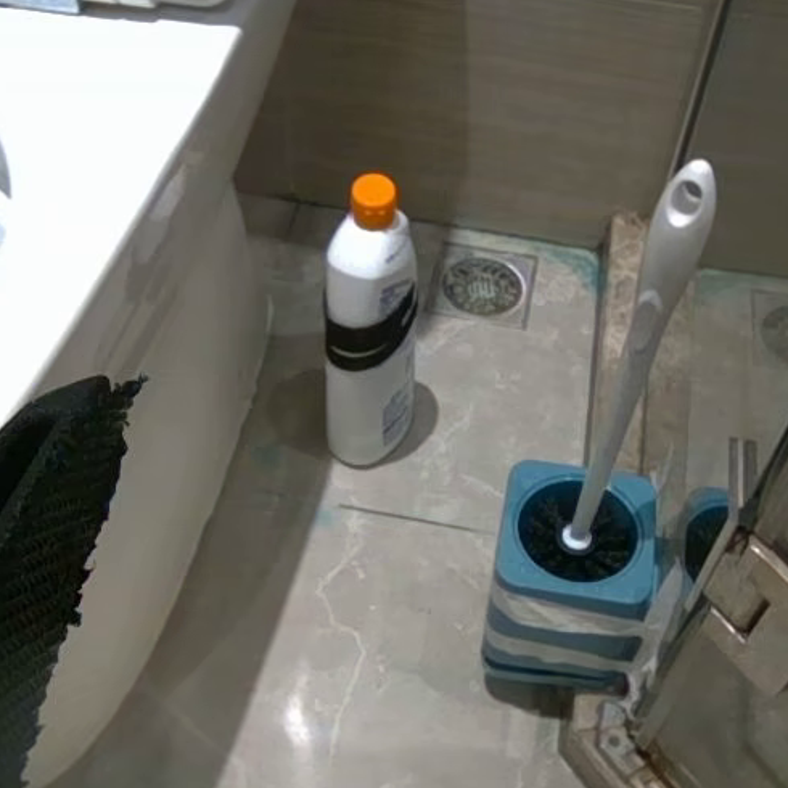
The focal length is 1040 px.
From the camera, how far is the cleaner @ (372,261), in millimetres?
721 mm

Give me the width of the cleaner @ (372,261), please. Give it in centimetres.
7.1 cm

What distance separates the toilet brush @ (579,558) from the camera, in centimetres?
66.2 cm

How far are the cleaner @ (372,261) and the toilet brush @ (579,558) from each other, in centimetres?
25.0 cm

